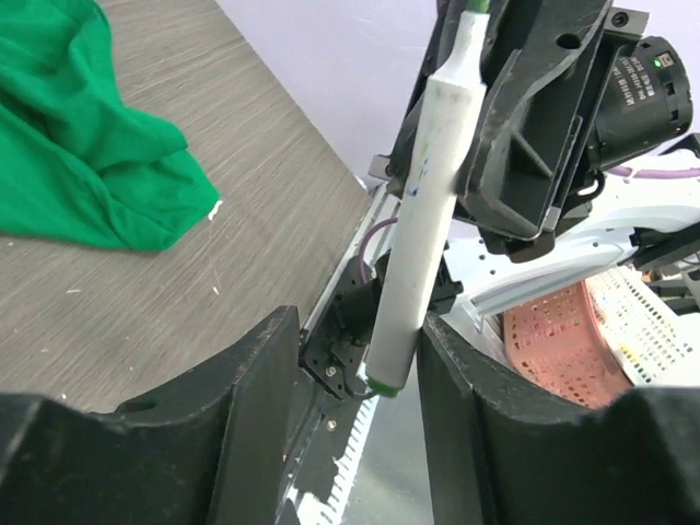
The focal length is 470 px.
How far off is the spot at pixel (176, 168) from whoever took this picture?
439 mm.

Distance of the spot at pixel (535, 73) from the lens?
139 mm.

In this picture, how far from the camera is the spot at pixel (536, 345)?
835 mm.

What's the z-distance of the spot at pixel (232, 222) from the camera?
499 mm.

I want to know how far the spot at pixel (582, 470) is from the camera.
42 mm.

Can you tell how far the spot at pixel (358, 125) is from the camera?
741 mm.

